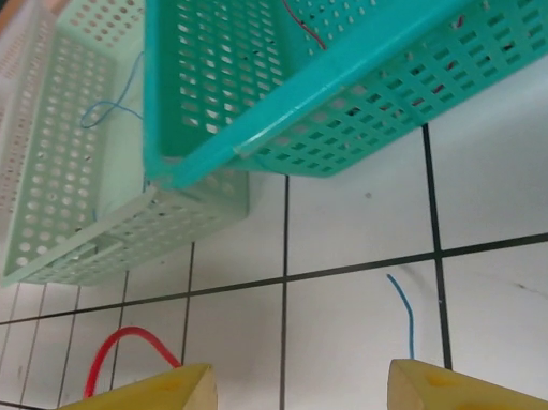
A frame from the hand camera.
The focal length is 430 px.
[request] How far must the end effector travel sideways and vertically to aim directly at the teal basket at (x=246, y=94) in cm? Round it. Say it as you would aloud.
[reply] three centimetres to the left / three centimetres up
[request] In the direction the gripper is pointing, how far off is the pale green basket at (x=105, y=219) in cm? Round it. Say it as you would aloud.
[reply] eighteen centimetres
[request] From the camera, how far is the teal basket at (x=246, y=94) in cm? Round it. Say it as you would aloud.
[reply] twenty-six centimetres
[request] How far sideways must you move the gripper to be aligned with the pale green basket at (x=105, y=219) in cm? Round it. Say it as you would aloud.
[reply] twelve centimetres to the left
